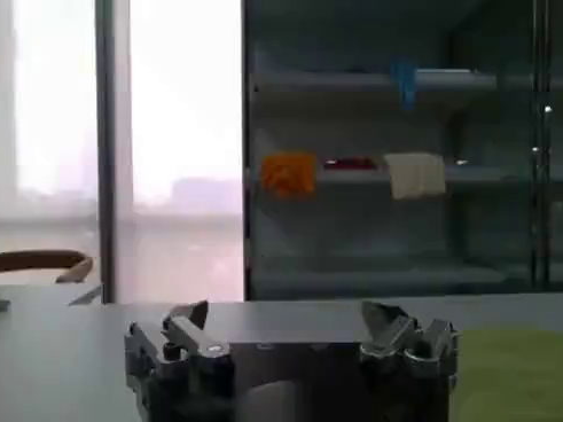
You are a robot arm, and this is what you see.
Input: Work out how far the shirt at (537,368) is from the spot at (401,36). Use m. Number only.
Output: 1.62
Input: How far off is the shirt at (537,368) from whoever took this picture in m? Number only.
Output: 0.44
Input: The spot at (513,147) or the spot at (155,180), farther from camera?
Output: spot at (155,180)
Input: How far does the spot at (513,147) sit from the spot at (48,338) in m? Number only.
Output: 1.48
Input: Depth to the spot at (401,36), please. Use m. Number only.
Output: 1.72
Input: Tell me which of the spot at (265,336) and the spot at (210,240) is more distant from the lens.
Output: spot at (210,240)
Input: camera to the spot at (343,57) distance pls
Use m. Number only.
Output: 1.71
